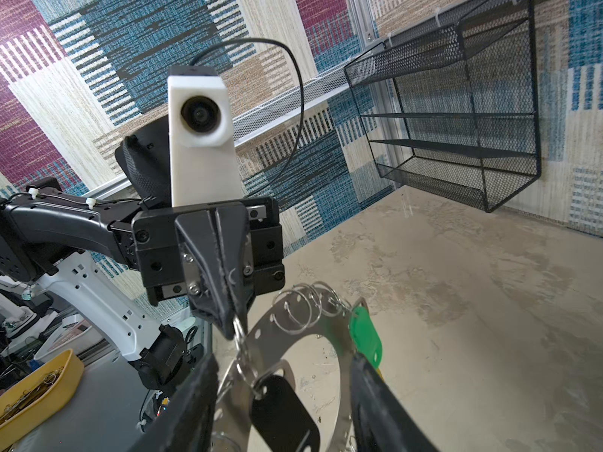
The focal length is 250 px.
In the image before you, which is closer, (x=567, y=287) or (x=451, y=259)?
(x=567, y=287)

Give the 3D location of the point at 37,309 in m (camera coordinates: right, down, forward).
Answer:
(-1.178, 0.347, 1.053)

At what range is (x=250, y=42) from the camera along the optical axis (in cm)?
62.7

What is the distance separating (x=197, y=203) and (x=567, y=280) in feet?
1.77

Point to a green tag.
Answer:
[366, 338]

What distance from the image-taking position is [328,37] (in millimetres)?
685

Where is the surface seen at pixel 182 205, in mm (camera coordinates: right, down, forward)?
(-84, -13, 172)

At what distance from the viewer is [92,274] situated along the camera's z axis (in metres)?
0.39

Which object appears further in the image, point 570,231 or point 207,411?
point 570,231

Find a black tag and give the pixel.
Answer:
(285, 411)

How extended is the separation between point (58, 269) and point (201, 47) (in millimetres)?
543

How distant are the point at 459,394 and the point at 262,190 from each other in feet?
2.01

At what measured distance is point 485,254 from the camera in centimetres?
51.0

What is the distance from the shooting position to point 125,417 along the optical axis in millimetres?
524

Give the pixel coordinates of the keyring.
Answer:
(267, 330)

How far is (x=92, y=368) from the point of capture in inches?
28.02

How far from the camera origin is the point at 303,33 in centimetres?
66.3

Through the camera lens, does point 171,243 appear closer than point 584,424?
Yes

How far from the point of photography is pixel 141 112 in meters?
0.60

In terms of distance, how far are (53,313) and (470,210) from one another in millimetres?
1574
